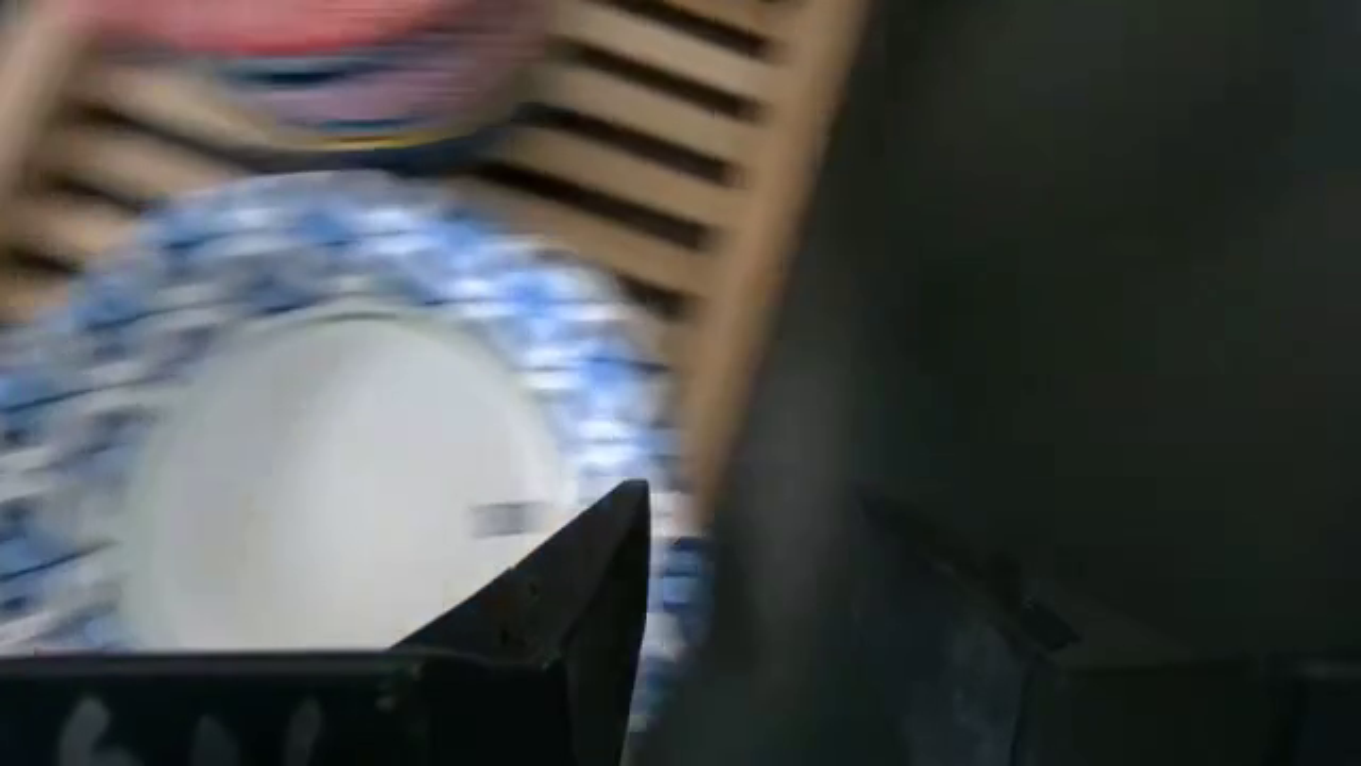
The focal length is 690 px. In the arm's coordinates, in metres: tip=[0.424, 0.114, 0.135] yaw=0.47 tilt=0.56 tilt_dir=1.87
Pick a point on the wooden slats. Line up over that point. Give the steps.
Wooden slats: pixel (636, 192)
Spot straight below the gripper: (683, 521)
Offset right in the picture ≈ -0.016 m
Offset up in the picture ≈ 0.112 m
Picture right, in the arm's axes = (cos(yaw), sin(yaw)) = (cos(0.47), sin(0.47)) = (0.892, 0.453)
Picture up, in the arm's axes = (-sin(yaw), cos(yaw)) = (-0.453, 0.892)
Move = offset right * picture right + offset up * picture up = -0.016 * (0.892, 0.453) + 0.112 * (-0.453, 0.892) = (-0.065, 0.093) m
Goal = tip + move = (0.424, 0.114) + (-0.065, 0.093) = (0.359, 0.207) m
Length of the move = sqrt((-0.065)^2 + 0.093^2) = 0.113 m
Lined up to begin with (within 0.02 m)? 0.113 >= 0.02, so no
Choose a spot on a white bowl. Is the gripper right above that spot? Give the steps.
White bowl: pixel (320, 479)
Spot straight below the gripper: (683, 521)
Offset right in the picture ≈ -0.117 m
Offset up in the picture ≈ 0.013 m
Picture right, in the arm's axes = (cos(yaw), sin(yaw)) = (cos(0.47), sin(0.47)) = (0.892, 0.453)
Picture up, in the arm's axes = (-sin(yaw), cos(yaw)) = (-0.453, 0.892)
Move = offset right * picture right + offset up * picture up = -0.117 * (0.892, 0.453) + 0.013 * (-0.453, 0.892) = (-0.110, -0.041) m
Goal = tip + move = (0.424, 0.114) + (-0.110, -0.041) = (0.314, 0.073) m
Length of the move = sqrt((-0.110)^2 + (-0.041)^2) = 0.117 m
Lined up (within 0.02 m)? 0.117 >= 0.02, so no
